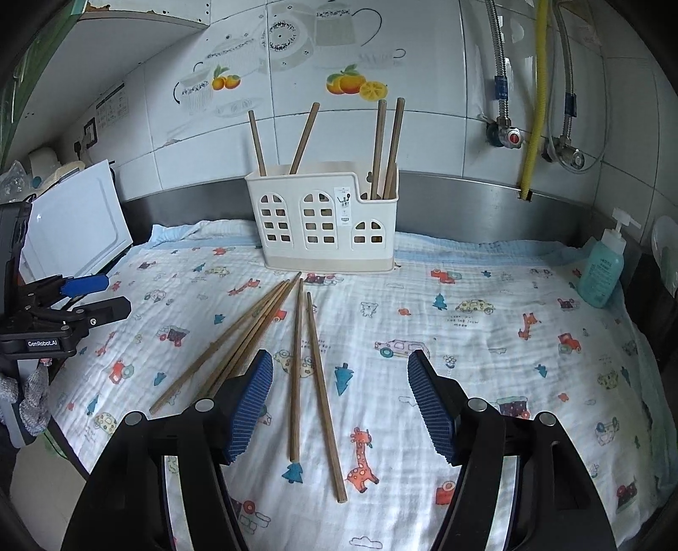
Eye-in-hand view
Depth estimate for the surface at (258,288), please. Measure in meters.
It's about 0.343 m away.
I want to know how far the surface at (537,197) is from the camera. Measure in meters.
About 0.343 m.
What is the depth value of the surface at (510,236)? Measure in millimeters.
The depth is 399 mm.
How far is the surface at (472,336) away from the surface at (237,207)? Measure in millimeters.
About 460 mm.
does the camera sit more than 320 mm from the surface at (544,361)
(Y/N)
N
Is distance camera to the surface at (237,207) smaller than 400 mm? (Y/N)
N
